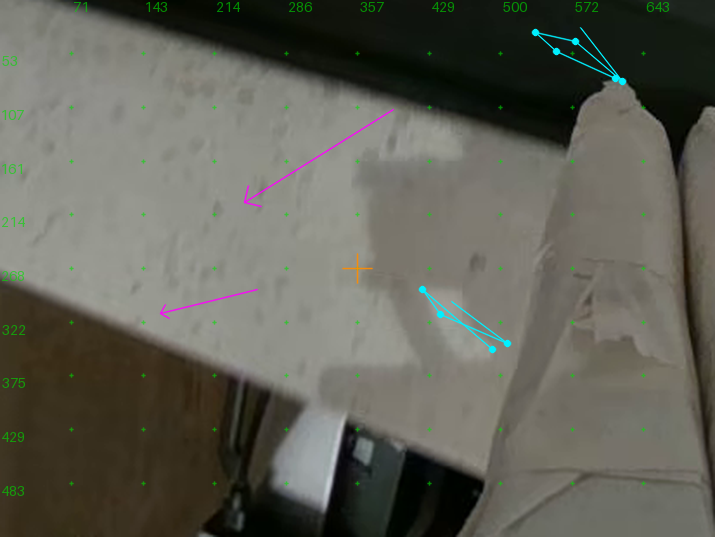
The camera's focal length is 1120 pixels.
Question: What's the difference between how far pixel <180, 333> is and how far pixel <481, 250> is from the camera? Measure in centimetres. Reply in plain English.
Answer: The gap is 4.2 cm.

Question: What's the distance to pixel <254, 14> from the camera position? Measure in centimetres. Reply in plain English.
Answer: 21.6 cm from the camera.

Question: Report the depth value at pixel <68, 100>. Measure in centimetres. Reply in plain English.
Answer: The depth is 25.2 cm.

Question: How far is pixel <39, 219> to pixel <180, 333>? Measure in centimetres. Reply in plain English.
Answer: approx 4.2 cm

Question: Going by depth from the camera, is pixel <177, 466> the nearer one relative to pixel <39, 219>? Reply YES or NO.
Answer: NO

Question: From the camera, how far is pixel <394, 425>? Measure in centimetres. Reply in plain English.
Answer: Approximately 23.9 cm.

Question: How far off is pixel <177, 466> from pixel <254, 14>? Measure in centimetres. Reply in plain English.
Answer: Around 131.8 cm.

